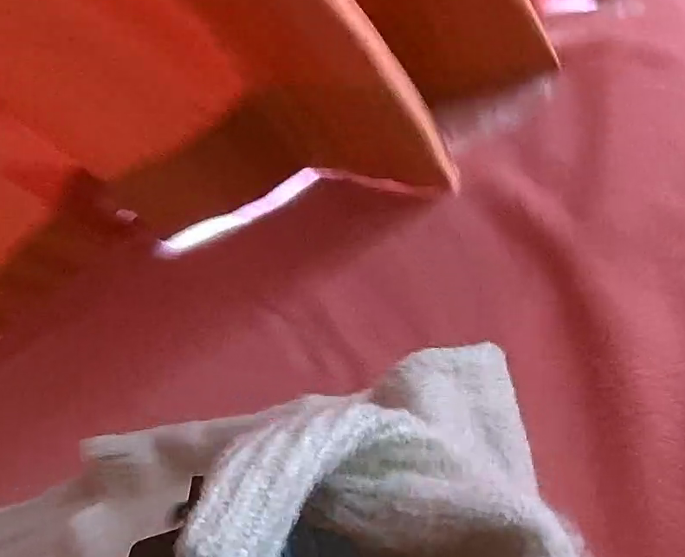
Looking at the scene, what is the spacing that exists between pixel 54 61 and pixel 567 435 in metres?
0.31

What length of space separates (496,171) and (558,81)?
92 mm

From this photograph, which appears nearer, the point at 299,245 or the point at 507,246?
the point at 507,246

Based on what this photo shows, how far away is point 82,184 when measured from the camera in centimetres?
35.2

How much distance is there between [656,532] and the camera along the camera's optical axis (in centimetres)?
13.4

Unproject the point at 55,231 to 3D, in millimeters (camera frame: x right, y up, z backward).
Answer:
(-215, 41, -363)

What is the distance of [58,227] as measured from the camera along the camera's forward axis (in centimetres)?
36.1

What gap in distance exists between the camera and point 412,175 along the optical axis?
28.7 centimetres

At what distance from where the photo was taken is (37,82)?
262 mm

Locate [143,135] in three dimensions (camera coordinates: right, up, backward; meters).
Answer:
(-0.117, 0.090, -0.299)

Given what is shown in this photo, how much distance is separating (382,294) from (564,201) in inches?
3.96

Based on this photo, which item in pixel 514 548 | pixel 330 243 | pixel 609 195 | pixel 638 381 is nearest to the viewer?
pixel 514 548

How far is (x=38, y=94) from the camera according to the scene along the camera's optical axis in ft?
0.89

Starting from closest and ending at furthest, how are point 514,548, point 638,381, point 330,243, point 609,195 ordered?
point 514,548 < point 638,381 < point 609,195 < point 330,243

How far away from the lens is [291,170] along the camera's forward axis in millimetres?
337

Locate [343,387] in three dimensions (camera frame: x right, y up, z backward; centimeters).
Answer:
(0.1, -4.8, -23.2)

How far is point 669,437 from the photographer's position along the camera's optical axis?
0.501 ft

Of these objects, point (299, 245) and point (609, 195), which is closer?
point (609, 195)

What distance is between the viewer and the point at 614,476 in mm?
154

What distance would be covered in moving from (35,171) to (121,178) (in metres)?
0.07

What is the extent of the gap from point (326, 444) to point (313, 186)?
9.85 inches

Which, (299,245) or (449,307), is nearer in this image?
(449,307)
